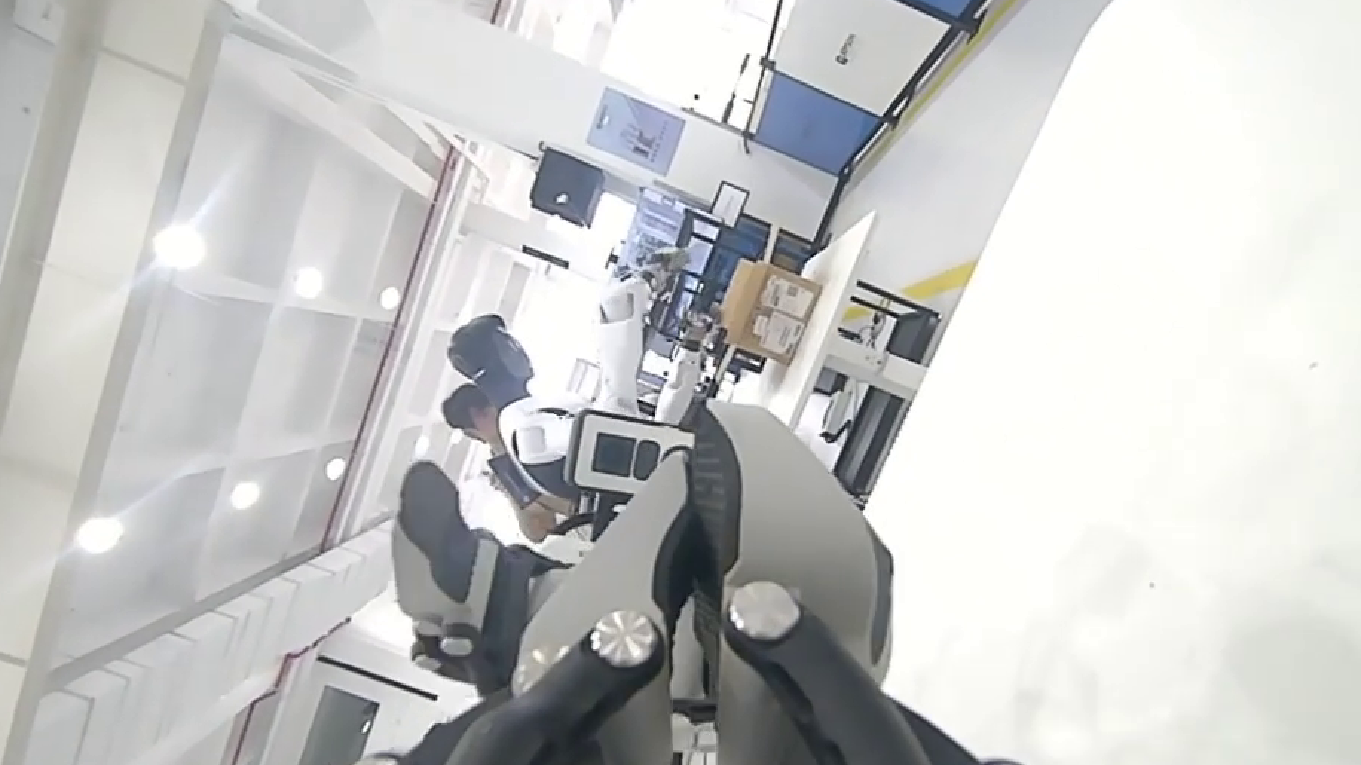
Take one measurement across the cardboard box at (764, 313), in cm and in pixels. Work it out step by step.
Actual span ~ 23.2 cm
Endpoints: (750, 351), (781, 269)
Apparent span = sqrt((781 - 750)**2 + (351 - 269)**2) = 88 px
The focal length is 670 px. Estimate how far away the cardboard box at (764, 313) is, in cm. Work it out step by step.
Depth = focal length * actual span / apparent span = 670 * 23.2 / 88 = 176.6 cm
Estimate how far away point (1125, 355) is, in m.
0.336
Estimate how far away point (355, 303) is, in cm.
472.0
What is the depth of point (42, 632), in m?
2.715
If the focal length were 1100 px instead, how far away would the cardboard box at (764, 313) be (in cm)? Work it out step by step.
Depth = focal length * actual span / apparent span = 1100 * 23.2 / 88 = 290.0 cm
